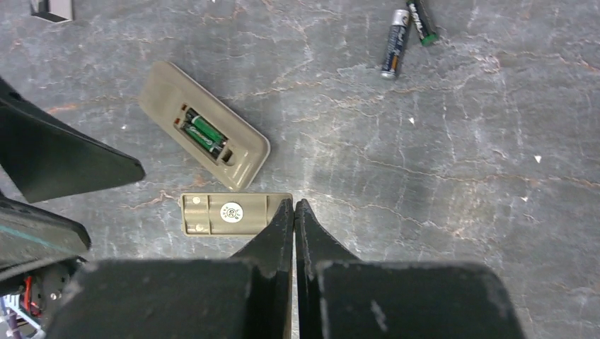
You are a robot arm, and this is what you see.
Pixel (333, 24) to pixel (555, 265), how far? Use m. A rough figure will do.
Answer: roughly 0.20 m
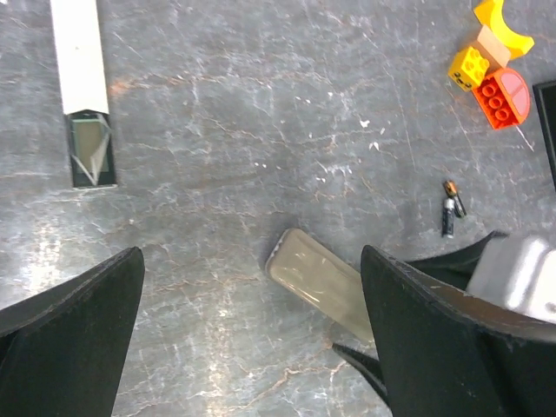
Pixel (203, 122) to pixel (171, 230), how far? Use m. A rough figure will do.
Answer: roughly 0.09 m
